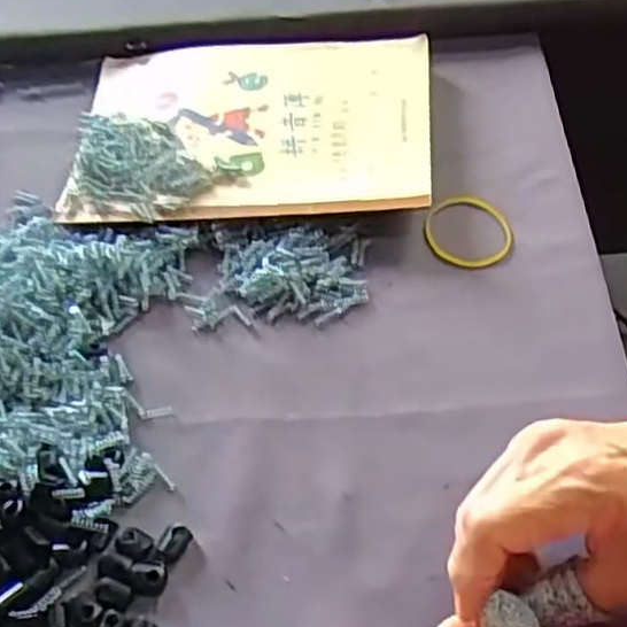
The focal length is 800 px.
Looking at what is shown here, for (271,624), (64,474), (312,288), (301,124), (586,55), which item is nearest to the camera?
(271,624)

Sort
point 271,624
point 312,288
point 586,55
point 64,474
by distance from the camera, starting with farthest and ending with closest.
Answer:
point 586,55, point 312,288, point 64,474, point 271,624

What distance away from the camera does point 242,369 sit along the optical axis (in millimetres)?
398

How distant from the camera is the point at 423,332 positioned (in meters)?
0.402

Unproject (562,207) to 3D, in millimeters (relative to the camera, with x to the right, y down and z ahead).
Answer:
(136, -58, 439)

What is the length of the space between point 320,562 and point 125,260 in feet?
0.643

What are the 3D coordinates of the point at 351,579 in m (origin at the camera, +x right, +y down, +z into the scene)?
(0.016, 0.112, 0.332)

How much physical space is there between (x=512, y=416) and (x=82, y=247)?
244mm

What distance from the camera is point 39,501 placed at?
353 millimetres

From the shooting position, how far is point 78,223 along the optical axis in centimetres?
45.6

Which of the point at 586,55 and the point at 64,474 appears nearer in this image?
the point at 64,474

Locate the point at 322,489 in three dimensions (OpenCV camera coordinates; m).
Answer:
(0.004, 0.079, 0.357)

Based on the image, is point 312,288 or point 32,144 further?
point 32,144

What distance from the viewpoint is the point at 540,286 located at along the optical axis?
41.3 centimetres

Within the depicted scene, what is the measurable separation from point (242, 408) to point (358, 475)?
6.6cm

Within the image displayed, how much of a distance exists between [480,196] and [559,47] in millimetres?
146

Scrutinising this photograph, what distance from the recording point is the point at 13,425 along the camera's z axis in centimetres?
37.6

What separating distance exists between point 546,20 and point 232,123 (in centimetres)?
21.7

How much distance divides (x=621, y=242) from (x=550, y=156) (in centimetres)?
31.0

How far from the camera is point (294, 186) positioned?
450 mm

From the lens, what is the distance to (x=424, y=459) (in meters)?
0.364

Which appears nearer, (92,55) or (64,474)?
(64,474)

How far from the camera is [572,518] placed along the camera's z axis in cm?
26.1
